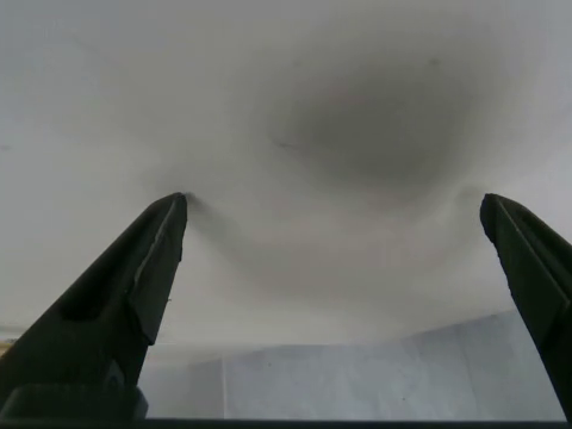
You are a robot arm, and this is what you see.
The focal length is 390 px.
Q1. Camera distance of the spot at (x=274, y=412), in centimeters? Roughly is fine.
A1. About 83 cm.

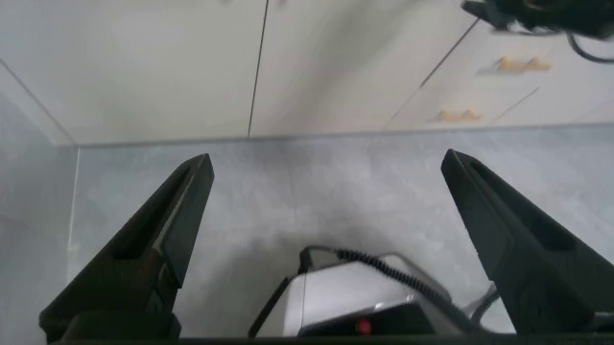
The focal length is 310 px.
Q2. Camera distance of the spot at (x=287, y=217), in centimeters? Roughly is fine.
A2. About 89 cm.

